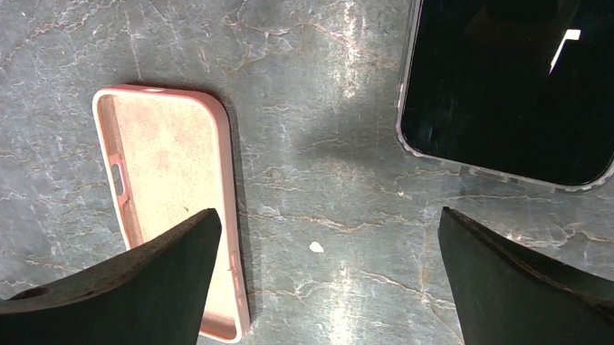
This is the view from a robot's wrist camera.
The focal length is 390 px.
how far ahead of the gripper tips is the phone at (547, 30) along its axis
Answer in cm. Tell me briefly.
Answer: 2.5 centimeters forward.
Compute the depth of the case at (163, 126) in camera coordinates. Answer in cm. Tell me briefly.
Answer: 19.8 centimeters from the camera.
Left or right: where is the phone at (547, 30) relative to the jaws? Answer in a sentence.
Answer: I'm going with right.
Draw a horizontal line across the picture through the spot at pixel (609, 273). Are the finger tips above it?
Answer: Yes.
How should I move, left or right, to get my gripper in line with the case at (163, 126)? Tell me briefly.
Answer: Left, I think.
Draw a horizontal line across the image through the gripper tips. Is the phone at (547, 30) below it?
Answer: No.
